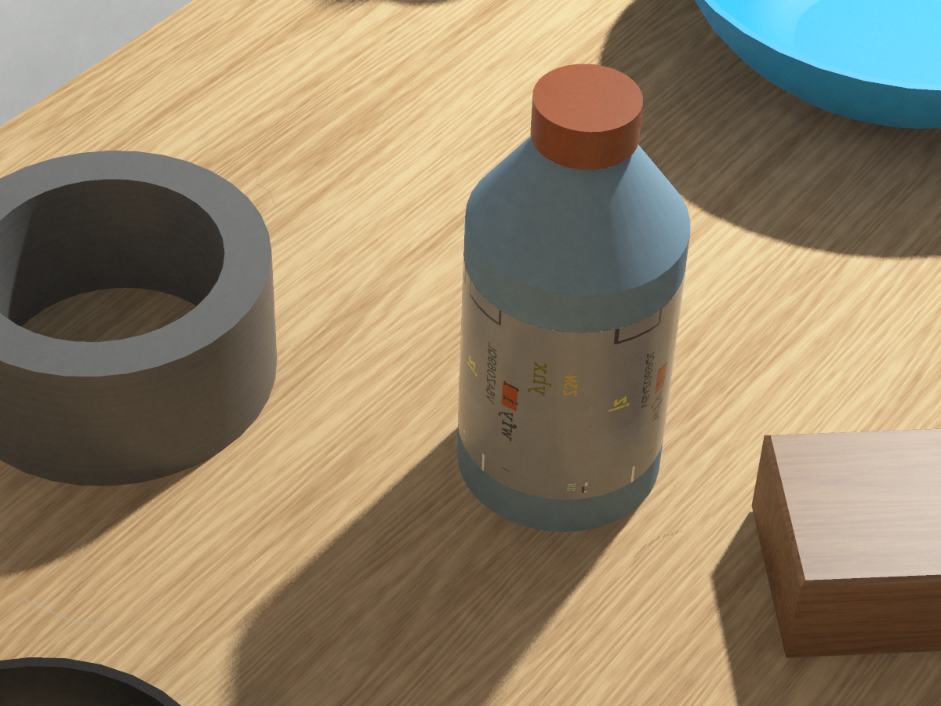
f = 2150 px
Q: What distance is pixel (37, 173) from the camera at? No need to be exact. Tell me briefly.
A: 70 cm or so.
Q: Estimate the real-world distance between the bottle at (570, 311) and pixel (644, 144). No need to be exact. Tell me briefly.
A: About 21 cm, straight-line.
Q: between pixel (173, 245) and the bottle at (570, 311) which is further from camera
Answer in a sentence.
A: My answer is pixel (173, 245).
Q: For this image, determine the depth of pixel (644, 144). No need to be exact. Tell me briefly.
A: Somewhere near 79 cm.
Q: What's the camera depth reading for pixel (885, 209)? No need to be exact. Tell me briefly.
A: 77 cm, roughly.
